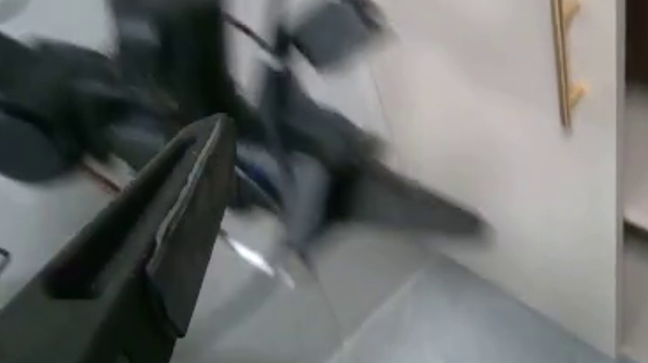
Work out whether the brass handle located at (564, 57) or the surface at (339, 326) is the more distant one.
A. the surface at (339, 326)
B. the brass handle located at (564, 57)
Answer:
A
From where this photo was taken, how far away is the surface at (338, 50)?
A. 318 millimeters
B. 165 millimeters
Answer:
A
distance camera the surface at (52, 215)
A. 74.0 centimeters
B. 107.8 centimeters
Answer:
A
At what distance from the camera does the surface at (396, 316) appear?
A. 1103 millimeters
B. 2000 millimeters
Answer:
A
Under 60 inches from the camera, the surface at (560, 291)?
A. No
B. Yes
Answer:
B
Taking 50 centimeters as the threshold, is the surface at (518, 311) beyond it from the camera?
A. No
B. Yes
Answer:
B
